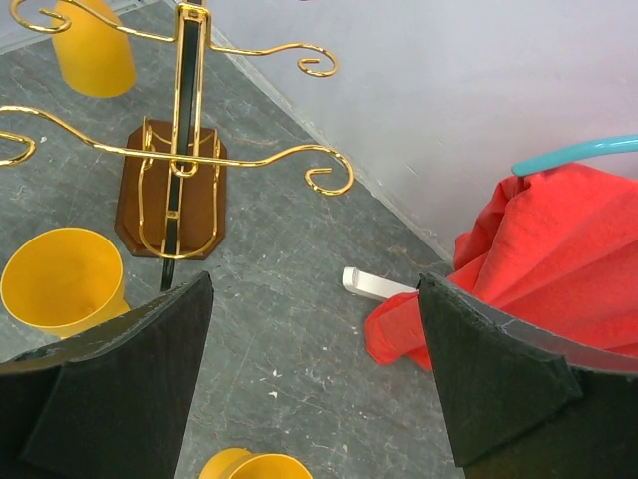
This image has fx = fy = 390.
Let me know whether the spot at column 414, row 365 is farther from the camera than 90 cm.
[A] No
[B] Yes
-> A
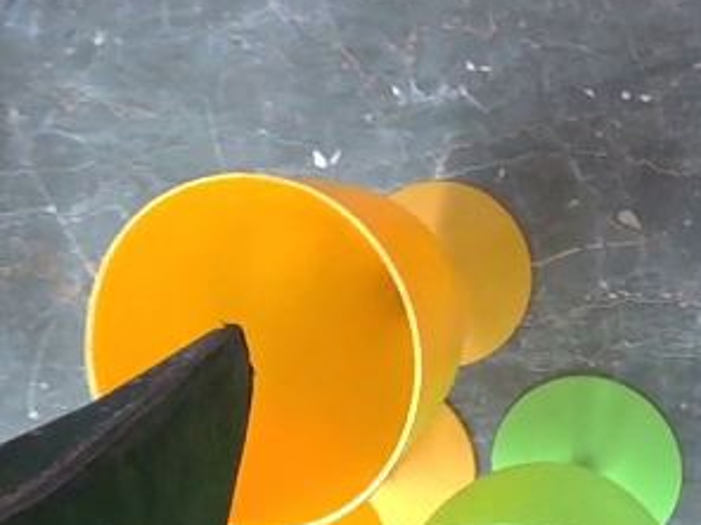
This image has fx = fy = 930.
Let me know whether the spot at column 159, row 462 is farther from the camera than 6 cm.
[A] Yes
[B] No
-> A
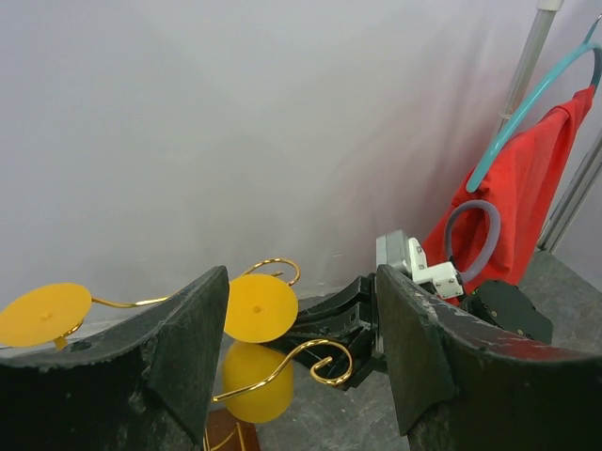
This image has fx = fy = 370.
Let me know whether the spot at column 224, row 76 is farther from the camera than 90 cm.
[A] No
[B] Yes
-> A
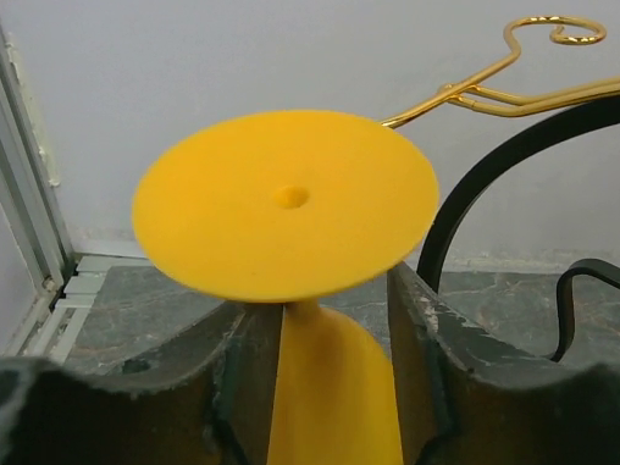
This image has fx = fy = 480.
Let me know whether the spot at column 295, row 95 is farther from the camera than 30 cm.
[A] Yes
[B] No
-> A
